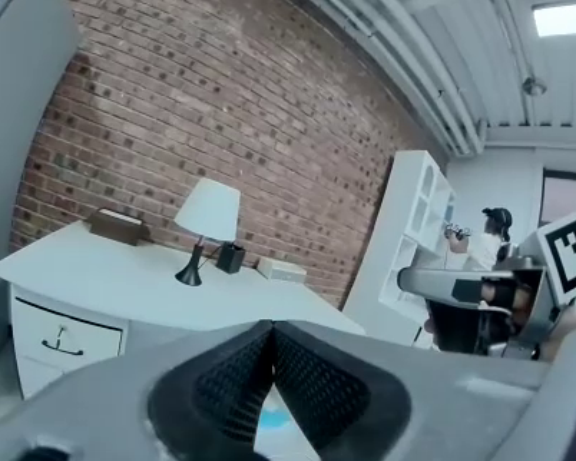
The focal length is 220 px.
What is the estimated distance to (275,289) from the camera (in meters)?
1.001

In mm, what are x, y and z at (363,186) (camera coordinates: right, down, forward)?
(573, -327, 1578)

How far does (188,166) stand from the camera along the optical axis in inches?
36.56

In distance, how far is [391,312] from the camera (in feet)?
4.455

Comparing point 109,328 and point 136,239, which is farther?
point 136,239

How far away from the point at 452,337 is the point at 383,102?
1.890 m

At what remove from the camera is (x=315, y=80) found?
3.846ft

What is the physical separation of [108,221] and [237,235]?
62.8 centimetres

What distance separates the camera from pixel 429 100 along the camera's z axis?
1.624 meters

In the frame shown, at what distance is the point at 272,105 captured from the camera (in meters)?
1.072

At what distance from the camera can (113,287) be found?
464mm

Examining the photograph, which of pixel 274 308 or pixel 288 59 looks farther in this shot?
pixel 288 59

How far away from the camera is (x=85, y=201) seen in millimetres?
713

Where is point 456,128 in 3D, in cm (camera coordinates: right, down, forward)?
(173.0, -100.6, 176.8)

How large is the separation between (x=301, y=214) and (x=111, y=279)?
105.2 cm

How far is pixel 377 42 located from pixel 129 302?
2.013 metres

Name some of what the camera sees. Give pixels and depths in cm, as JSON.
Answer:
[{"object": "black container", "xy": [231, 258], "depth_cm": 95.1}]

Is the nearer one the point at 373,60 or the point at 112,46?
the point at 112,46
